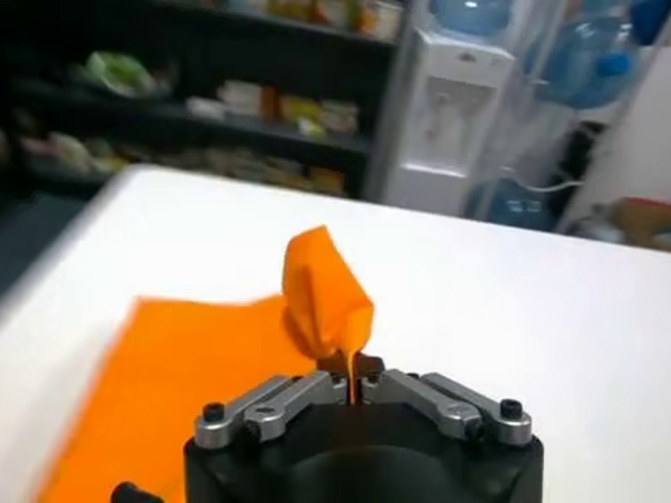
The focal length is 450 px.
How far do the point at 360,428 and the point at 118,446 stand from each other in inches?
8.17

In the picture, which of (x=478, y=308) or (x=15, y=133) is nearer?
(x=478, y=308)

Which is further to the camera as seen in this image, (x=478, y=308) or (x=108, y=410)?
(x=478, y=308)

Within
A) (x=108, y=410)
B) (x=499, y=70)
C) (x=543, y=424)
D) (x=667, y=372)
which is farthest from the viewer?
(x=499, y=70)

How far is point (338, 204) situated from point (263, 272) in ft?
0.630

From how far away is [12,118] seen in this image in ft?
5.301

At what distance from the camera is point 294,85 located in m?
1.833

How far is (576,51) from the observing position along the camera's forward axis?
4.618ft

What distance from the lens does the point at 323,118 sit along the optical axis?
178.6 centimetres

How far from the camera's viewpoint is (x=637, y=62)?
1.400 metres

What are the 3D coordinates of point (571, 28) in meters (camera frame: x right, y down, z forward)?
(0.756, -0.714, 1.465)

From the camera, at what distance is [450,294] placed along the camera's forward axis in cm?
51.4

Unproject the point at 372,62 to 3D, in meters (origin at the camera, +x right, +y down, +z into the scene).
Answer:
(0.143, -0.737, 1.772)

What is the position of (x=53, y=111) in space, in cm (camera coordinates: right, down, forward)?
(-120.2, -59.7, 188.5)

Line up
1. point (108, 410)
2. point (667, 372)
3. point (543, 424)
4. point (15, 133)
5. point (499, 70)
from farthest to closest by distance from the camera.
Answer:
point (15, 133), point (499, 70), point (667, 372), point (543, 424), point (108, 410)

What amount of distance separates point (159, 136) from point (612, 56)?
167.8cm

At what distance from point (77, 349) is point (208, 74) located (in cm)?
168.5

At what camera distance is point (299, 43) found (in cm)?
174.6

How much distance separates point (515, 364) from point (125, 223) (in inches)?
17.67

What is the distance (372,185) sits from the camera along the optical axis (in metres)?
1.911

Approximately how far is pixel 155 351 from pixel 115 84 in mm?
1571

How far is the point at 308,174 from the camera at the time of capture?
77.05 inches

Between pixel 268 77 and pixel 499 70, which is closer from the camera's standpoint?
pixel 499 70
